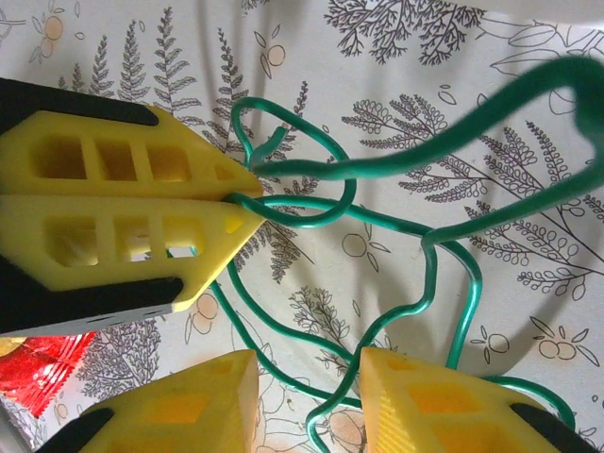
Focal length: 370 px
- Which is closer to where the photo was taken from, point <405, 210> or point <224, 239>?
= point <224, 239>
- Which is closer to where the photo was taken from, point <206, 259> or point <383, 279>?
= point <206, 259>
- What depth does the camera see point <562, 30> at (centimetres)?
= 9.8
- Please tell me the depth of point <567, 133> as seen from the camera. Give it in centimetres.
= 9.9
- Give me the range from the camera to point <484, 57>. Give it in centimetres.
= 10.6
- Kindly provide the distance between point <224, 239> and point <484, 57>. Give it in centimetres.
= 9.1
